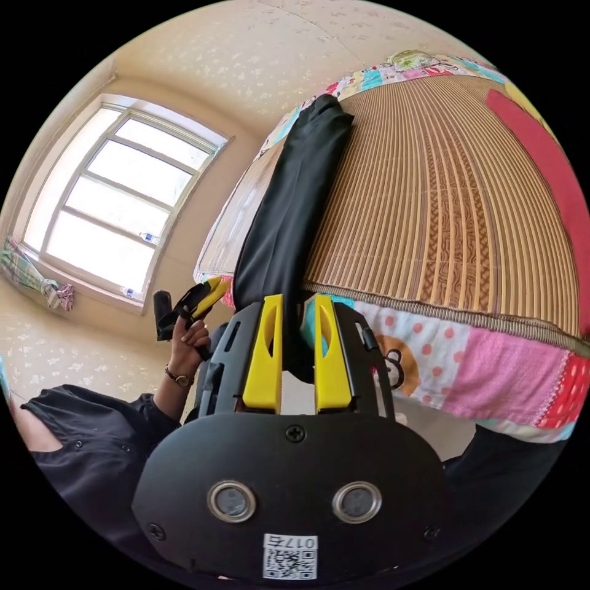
> Say how far the surface at x=232, y=158 is from the surface at x=158, y=177.
A. 80 centimeters
B. 45 centimeters
A.
> Is distance camera to the surface at x=190, y=278 smaller than 84 centimeters?
A. Yes
B. No
B.
> Is the surface at x=188, y=188 set back farther from the camera than the surface at x=250, y=192?
A. Yes
B. No
A.
